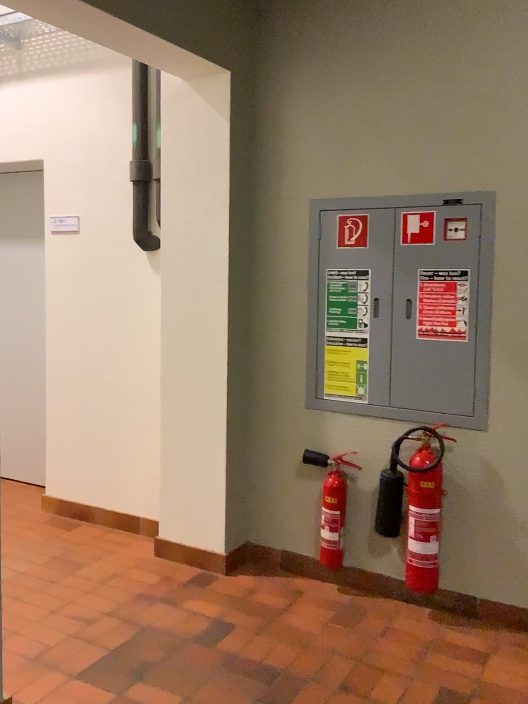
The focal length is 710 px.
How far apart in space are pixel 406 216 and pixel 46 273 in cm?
217

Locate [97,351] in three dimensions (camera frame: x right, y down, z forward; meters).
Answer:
(-0.92, -0.01, 3.92)

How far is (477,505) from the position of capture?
2.99 metres

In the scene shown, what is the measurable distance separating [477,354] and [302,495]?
1.06m

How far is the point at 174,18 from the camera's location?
8.98ft

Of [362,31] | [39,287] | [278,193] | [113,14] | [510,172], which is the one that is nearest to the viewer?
[113,14]

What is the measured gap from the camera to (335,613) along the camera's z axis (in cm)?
301

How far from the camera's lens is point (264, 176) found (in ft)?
10.9

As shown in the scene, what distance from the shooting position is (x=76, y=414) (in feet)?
13.3

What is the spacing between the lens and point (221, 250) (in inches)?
128

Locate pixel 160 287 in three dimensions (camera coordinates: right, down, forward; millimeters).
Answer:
(-501, -315, 3442)

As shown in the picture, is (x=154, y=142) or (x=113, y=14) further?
(x=154, y=142)

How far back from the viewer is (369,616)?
299cm

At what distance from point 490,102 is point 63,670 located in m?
2.65

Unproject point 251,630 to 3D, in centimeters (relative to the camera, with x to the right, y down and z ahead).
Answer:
(-5, 109, 286)

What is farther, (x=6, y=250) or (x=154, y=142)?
(x=6, y=250)

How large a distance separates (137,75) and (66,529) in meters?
2.36

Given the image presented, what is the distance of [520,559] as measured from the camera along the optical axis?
115 inches

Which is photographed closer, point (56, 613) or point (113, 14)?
point (113, 14)

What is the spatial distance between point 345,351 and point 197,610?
126cm

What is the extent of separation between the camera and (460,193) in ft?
9.50

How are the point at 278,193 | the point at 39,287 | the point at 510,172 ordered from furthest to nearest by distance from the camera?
the point at 39,287 → the point at 278,193 → the point at 510,172

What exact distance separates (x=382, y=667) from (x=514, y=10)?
2495 millimetres
